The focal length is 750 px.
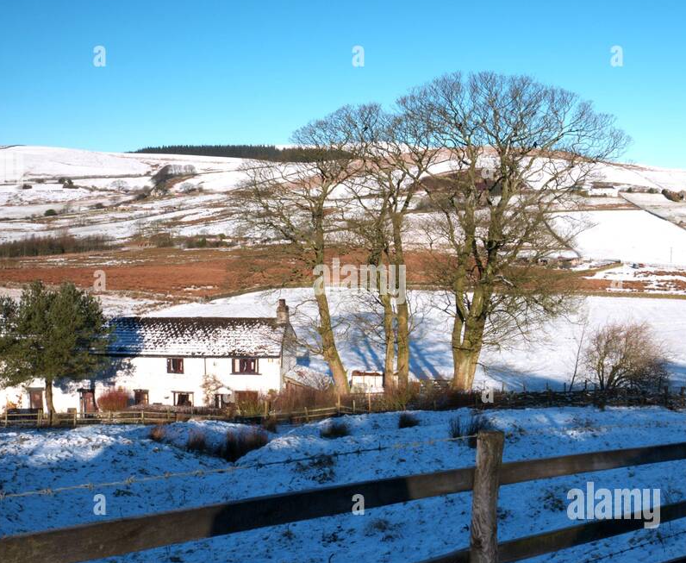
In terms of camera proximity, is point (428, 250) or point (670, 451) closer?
point (670, 451)

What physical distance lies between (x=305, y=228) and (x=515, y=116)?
9063mm

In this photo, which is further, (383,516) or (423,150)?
(423,150)

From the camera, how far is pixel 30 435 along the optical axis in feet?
65.8

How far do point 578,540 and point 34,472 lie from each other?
15.5 m

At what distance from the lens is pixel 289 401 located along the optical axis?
3198 cm

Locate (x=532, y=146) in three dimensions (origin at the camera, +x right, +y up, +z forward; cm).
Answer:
(683, 487, 2717)

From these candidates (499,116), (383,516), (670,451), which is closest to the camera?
(670,451)

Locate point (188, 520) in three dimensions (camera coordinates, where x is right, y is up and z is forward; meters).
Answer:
(-0.63, -0.97, 3.00)

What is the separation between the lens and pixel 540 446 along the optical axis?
18.2m

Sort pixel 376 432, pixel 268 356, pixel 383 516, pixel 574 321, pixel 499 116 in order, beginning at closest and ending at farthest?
pixel 383 516 < pixel 376 432 < pixel 499 116 < pixel 268 356 < pixel 574 321

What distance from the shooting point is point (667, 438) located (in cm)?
1853

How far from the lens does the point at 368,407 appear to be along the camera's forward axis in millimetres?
28625

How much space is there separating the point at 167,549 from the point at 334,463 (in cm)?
590

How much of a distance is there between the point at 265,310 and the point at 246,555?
133 ft

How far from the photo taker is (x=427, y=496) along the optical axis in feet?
11.9

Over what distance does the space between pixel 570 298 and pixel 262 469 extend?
15659mm

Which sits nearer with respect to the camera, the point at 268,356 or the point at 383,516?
the point at 383,516

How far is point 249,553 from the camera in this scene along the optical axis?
11549 millimetres

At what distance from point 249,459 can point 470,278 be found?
1274 cm

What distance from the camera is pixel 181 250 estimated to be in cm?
7805

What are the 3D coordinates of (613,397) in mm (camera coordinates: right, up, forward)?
(10721, -4614, 29267)

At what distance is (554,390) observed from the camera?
33422 millimetres
